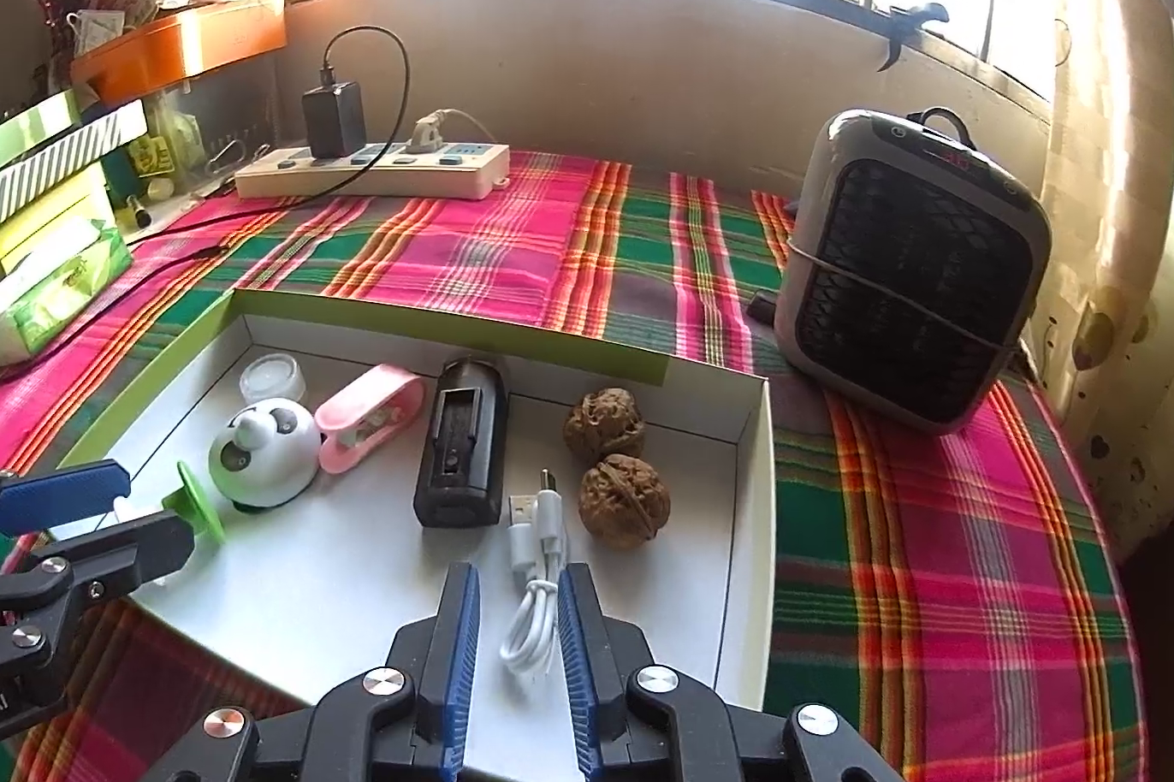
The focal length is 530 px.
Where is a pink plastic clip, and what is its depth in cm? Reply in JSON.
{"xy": [371, 408], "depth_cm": 17.9}
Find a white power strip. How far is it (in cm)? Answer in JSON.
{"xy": [457, 168], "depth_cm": 35.3}
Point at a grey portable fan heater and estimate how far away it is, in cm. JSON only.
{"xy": [918, 250], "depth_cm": 15.2}
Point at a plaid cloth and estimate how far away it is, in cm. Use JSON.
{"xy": [946, 605], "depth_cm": 14.5}
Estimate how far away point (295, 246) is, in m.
0.32
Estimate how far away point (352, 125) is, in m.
0.38
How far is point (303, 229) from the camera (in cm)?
34.5
